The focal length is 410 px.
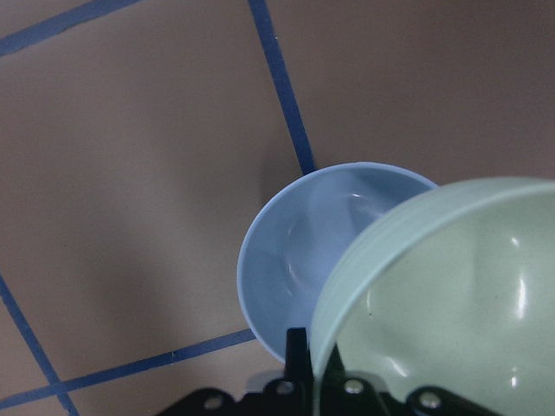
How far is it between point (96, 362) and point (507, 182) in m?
0.313

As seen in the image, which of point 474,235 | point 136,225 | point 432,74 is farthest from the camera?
point 136,225

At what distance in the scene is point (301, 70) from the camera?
254 mm

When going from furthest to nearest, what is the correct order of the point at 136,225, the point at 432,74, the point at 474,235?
the point at 136,225 → the point at 432,74 → the point at 474,235

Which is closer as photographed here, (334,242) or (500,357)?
(500,357)

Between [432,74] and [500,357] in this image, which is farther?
[432,74]

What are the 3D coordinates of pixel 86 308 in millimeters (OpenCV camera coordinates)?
(-144, 75, 306)

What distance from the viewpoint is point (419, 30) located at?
0.804ft

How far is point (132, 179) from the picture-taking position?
277 millimetres

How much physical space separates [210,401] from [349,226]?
182 mm

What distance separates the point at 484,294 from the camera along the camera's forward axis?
0.171 metres

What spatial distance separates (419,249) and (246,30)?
0.169m

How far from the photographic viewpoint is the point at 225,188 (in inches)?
10.88

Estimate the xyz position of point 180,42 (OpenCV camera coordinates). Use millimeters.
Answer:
(-60, -103, 252)

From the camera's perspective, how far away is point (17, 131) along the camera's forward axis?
27.1cm

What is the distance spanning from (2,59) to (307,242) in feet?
0.752

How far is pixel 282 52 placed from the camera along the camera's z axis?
0.825ft

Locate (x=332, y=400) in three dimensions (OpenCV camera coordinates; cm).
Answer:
(1.5, 5.2, 11.0)

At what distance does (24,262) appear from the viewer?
29.7cm

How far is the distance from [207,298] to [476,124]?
0.219m

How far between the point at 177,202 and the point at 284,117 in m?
0.093

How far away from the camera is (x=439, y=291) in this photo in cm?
17.2

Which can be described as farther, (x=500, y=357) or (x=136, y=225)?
(x=136, y=225)
